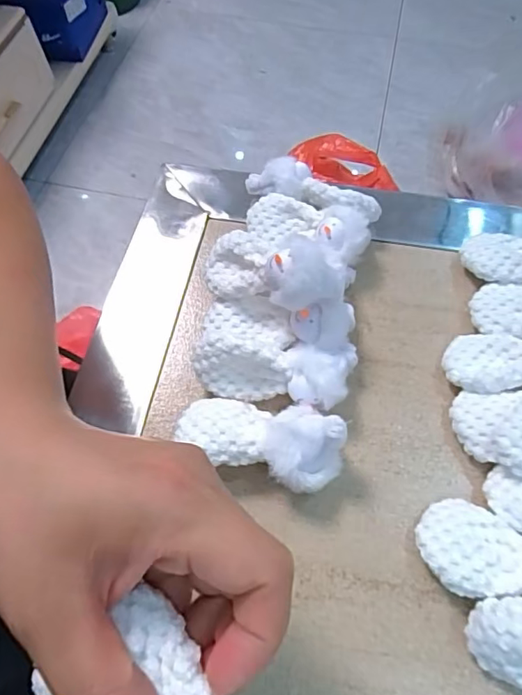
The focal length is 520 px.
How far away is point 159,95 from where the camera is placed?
4.723ft

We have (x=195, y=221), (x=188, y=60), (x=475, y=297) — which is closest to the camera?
(x=475, y=297)

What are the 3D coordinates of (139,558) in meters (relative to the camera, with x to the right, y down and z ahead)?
(-0.035, 0.059, 0.164)

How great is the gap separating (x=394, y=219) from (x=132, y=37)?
61.41 inches

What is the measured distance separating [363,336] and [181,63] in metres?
1.47

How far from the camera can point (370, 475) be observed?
0.985 ft

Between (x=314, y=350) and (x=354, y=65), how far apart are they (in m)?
1.50

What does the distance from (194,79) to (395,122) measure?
0.60 m

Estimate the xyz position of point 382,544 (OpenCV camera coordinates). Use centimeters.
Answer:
(6.3, 9.9, 28.6)

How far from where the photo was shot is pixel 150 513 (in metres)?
0.16

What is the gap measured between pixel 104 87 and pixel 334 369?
5.172ft

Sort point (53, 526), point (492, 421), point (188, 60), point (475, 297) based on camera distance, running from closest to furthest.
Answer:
1. point (53, 526)
2. point (492, 421)
3. point (475, 297)
4. point (188, 60)

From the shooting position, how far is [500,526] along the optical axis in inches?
10.70

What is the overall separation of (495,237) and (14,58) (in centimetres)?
125.5

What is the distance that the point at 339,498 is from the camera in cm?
29.6

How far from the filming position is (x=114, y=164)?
1324 millimetres

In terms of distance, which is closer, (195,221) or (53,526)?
(53,526)

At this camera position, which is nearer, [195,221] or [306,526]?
[306,526]

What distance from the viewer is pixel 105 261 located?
122.2 cm

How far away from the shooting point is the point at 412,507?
29.2 centimetres

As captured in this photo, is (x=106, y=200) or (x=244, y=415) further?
(x=106, y=200)

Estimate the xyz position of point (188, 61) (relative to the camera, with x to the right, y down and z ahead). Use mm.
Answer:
(-221, -874, 1493)

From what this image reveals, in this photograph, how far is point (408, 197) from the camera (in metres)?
0.38
